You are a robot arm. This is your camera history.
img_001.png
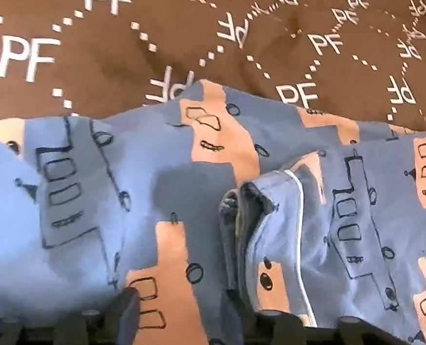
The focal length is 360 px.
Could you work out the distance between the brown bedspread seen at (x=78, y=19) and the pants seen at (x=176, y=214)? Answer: About 5.0 inches
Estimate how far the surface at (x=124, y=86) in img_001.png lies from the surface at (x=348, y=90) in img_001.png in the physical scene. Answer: About 6.7 inches
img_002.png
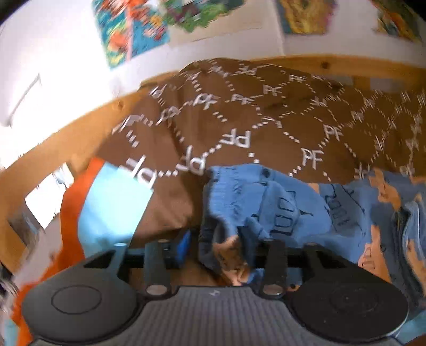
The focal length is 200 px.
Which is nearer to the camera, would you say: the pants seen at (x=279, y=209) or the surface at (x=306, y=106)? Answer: The pants seen at (x=279, y=209)
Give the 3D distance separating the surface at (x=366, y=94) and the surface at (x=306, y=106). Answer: About 8.3 inches
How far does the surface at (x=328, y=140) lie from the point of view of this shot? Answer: About 9.5 inches
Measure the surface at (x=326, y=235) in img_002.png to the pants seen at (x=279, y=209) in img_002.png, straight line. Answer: About 1.9 inches
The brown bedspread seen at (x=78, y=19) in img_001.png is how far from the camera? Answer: About 7.5 inches
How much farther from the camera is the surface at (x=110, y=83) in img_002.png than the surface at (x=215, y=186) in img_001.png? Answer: 14.6 inches
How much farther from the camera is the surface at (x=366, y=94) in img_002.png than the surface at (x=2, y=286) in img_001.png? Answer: 8.4 inches
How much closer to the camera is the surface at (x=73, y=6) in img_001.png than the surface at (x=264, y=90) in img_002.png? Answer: 4.7 inches
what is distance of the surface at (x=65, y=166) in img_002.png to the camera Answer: About 9.7 inches
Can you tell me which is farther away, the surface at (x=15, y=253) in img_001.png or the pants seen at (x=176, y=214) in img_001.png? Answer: The pants seen at (x=176, y=214) in img_001.png
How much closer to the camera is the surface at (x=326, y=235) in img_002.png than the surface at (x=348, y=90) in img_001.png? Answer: 4.7 inches
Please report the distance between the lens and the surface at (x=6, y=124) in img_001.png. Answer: About 5.8 inches
